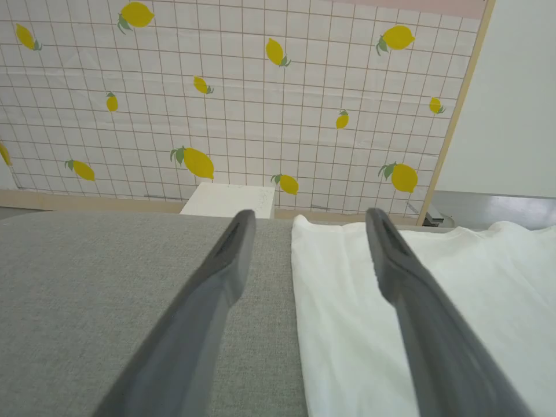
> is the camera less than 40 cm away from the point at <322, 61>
No.
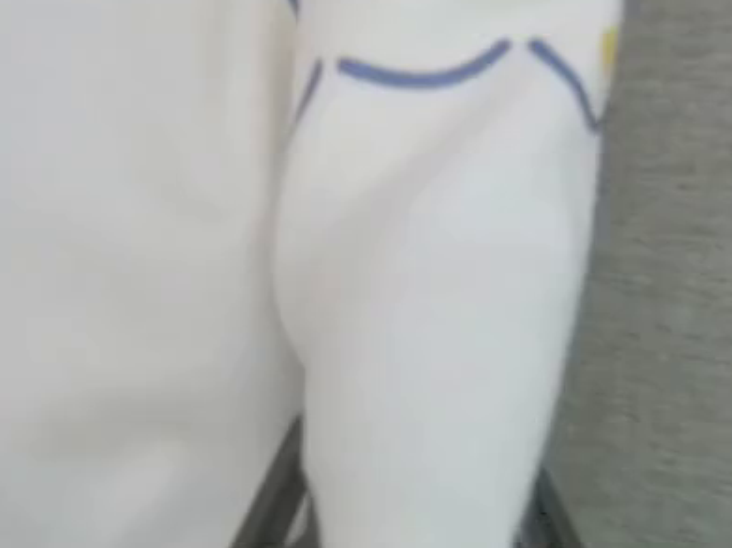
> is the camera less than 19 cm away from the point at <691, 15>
Yes.
